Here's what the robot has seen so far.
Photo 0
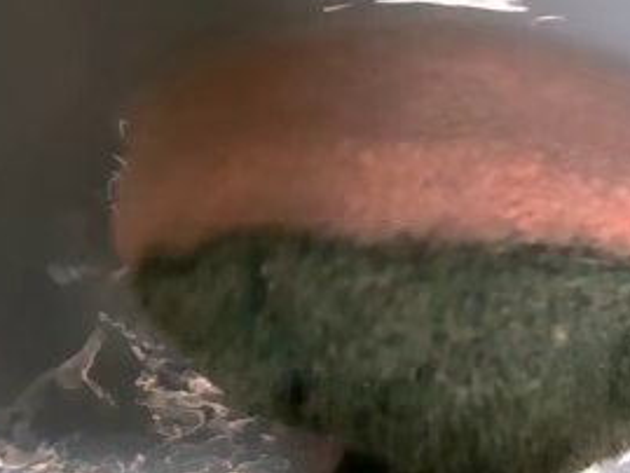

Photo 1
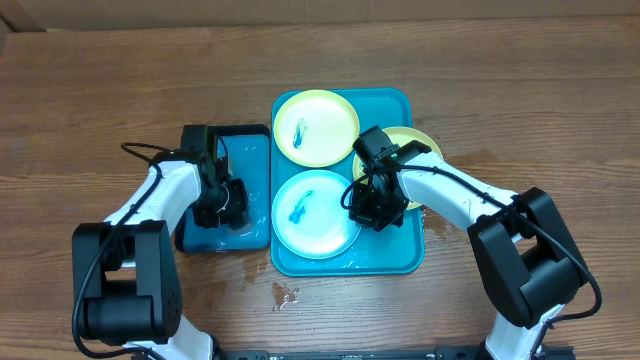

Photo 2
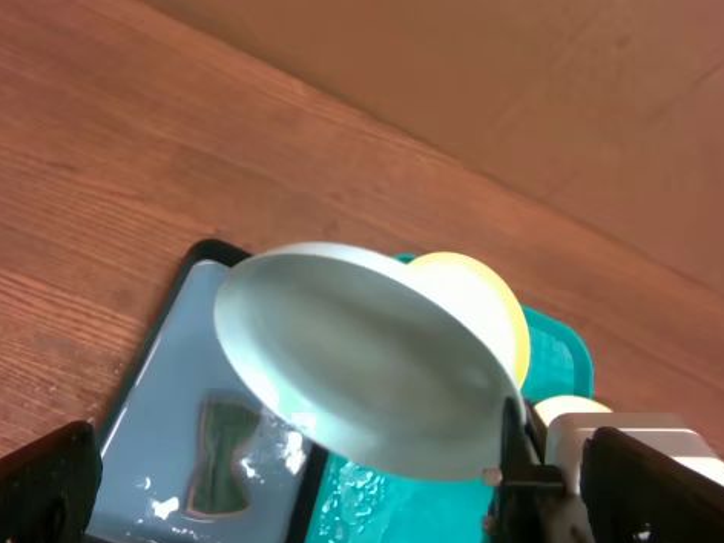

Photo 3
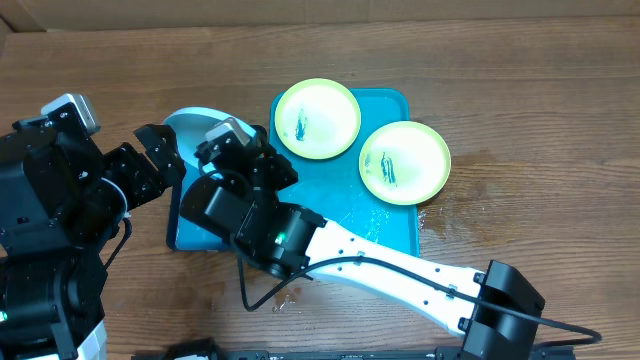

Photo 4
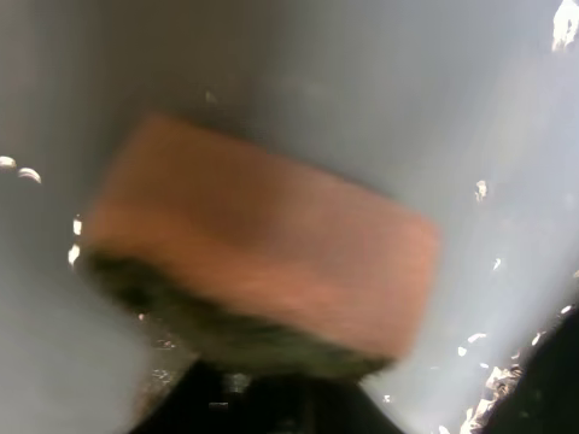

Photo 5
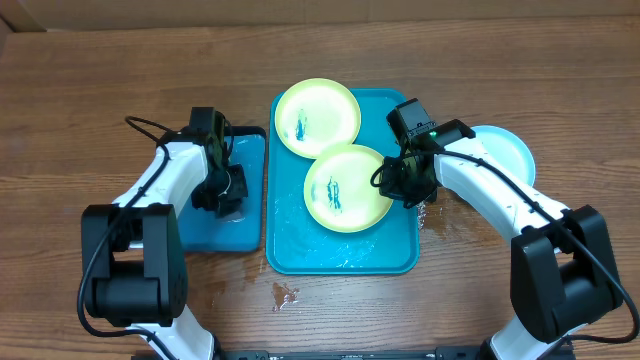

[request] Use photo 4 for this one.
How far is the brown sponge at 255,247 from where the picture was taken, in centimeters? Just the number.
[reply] 7.1
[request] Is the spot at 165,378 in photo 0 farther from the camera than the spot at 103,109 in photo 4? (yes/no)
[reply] yes
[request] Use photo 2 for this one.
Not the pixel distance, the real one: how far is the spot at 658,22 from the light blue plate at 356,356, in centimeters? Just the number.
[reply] 46.1
